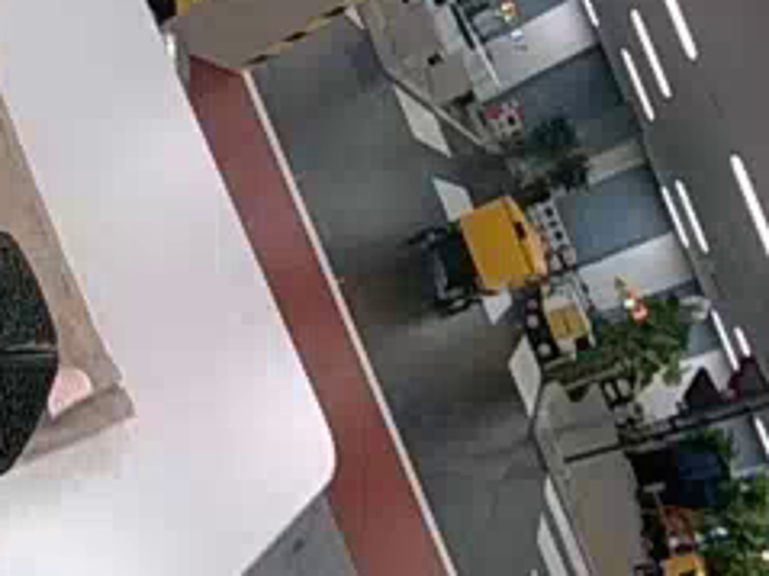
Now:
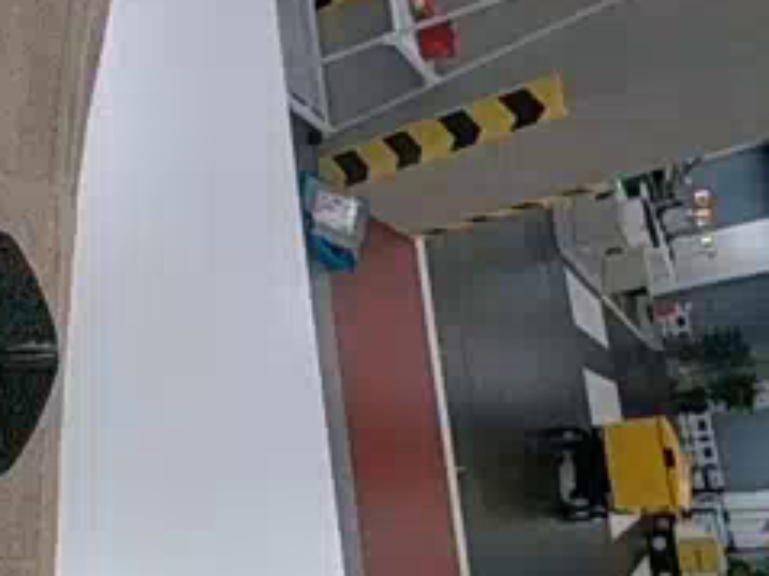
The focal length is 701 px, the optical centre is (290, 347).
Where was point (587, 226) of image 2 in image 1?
[404, 40]
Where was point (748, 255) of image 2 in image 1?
[557, 42]
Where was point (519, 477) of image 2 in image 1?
[396, 283]
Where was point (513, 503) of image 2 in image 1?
[397, 309]
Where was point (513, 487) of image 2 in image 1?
[393, 293]
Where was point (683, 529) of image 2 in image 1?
[549, 302]
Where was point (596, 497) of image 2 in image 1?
[468, 285]
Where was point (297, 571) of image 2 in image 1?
[190, 185]
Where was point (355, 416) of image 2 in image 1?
hidden
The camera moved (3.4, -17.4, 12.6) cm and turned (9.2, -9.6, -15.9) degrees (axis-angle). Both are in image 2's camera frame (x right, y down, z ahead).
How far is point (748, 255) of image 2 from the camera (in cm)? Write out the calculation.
Match in image 1: (557, 42)
Lens distortion: small
Corrected for the turn = (557, 42) rotated by (-9.2, 9.6, 15.9) degrees = (747, 249)
Parallax in y = 249 - 255 = -6 px, too small to triangulate
Depth by eye ≈ 1207.9 cm
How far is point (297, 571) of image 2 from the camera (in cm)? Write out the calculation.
Match in image 1: (190, 185)
Lens distortion: small
Corrected for the turn = (190, 185) rotated by (-9.2, 9.6, 15.9) degrees = (339, 295)
Parallax in y = 295 - 571 = -276 px
Pixels from centre = 295 - 347 = -52 px
Depth = (focal length * move down - pixels from centre * move ahead) / parallax = (701 * (-17.4) - (-52) * 12.6) / (-276) = (-12197.4 - (-655.2)) / (-276) = -11542.2 / (-276) = 41.8 cm
